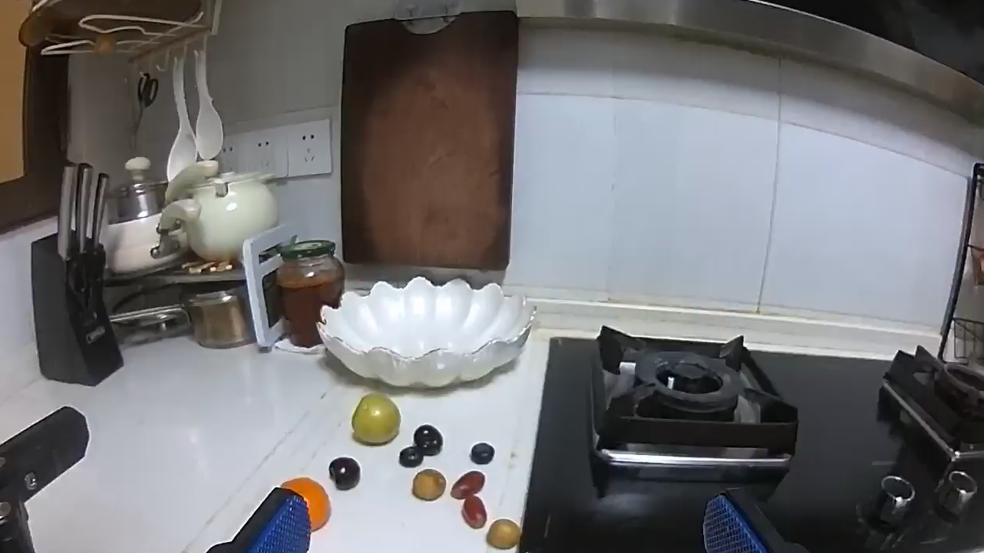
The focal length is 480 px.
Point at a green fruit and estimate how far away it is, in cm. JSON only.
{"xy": [375, 417], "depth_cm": 44.4}
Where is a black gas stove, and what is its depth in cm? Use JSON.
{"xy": [873, 467], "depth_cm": 39.6}
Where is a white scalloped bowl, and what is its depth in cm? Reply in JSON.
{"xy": [415, 336], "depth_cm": 70.0}
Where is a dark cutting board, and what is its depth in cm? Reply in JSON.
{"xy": [428, 103], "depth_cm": 63.2}
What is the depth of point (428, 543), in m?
0.343
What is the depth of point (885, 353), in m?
0.664
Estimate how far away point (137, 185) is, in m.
0.591
